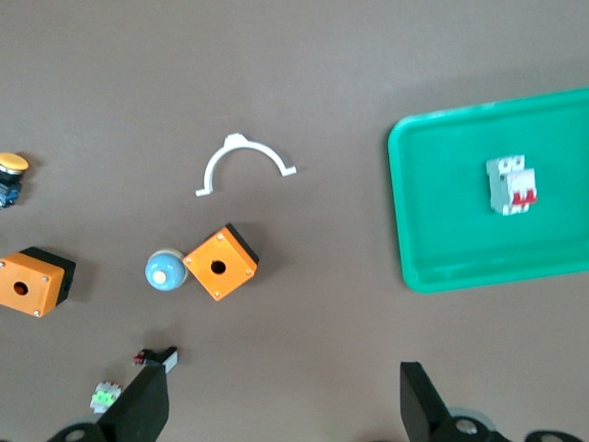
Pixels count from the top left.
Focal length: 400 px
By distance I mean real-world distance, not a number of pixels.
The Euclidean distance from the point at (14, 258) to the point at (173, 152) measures 28.0 cm.
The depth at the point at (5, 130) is 60.4 cm.
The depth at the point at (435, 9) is 52.8 cm.
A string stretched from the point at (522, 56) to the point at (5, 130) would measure 75.4 cm.
